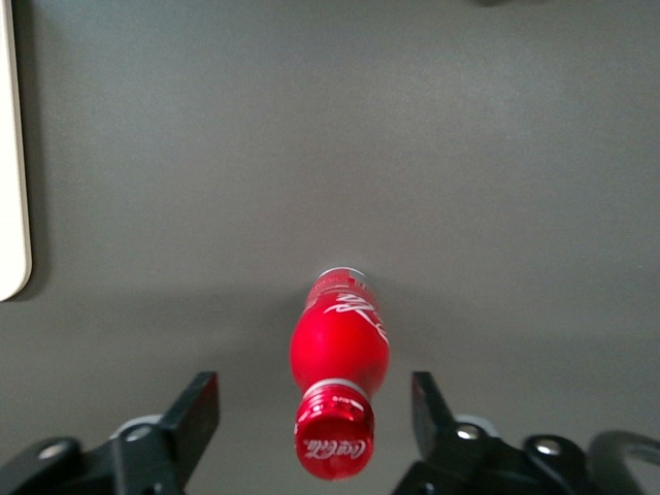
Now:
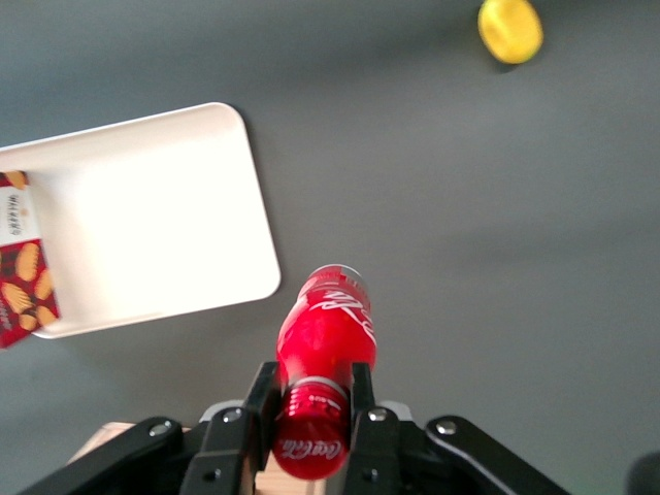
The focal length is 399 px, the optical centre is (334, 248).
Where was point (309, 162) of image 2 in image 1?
[119, 81]
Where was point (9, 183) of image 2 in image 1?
out of view
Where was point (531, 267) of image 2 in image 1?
[474, 357]
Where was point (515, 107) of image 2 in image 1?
[495, 68]
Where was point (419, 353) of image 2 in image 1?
[250, 462]
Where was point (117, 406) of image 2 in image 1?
out of view
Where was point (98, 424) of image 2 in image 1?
out of view
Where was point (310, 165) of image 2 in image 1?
[120, 87]
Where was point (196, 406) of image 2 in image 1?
out of view
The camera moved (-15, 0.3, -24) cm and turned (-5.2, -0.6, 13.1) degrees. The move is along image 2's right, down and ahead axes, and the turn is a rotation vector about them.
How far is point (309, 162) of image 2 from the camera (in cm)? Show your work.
In image 1: (119, 81)
Lens distortion: small
With the camera's turn undone = (119, 81) rotated by (5.2, 0.6, -13.1) degrees = (79, 94)
Disparity in x = 79 − 309 = -230 px
Pixels from centre = 79 − 334 = -255 px
Depth = (focal length × move right − pixels from centre × move ahead) ÷ disparity = (399 × (-15) − (-255) × (-24)) ÷ (-230) = (-5985 − 6120) ÷ (-230) = -12105 ÷ (-230) = 52.6 cm
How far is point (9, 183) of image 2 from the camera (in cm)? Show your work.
In image 1: out of view, so can't triangulate
Depth by eye ≈ 49.4 cm
